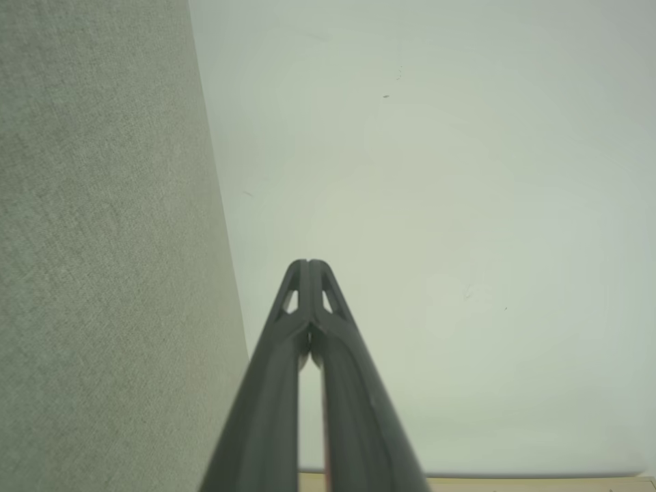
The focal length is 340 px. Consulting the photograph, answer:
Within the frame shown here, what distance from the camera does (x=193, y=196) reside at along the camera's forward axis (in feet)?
1.081

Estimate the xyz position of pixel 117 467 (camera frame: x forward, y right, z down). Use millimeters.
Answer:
(198, -140, 149)

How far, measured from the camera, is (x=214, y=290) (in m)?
0.399

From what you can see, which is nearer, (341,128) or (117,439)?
(117,439)

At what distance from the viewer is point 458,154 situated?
52.7 cm

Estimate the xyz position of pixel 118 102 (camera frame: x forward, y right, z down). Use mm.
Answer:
(198, -132, -92)

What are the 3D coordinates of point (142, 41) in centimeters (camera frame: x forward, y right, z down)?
(22.9, -13.4, -14.9)

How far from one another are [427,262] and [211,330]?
1.304 feet

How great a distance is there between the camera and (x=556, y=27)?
458mm

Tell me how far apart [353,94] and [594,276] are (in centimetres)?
53.3

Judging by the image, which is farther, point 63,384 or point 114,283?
point 114,283

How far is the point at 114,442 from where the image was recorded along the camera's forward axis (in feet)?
0.638

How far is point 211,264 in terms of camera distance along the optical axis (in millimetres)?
389

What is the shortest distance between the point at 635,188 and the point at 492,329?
1.082 ft

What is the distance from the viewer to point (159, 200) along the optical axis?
0.826ft

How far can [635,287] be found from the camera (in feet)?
2.060

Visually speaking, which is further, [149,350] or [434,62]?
[434,62]

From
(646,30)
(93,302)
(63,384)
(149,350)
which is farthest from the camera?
(646,30)

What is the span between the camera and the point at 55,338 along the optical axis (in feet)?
0.486

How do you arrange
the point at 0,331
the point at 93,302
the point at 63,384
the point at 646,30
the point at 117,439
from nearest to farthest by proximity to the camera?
the point at 0,331, the point at 63,384, the point at 93,302, the point at 117,439, the point at 646,30

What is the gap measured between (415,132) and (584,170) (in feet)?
0.886

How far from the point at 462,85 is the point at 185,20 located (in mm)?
371

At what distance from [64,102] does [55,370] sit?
136mm
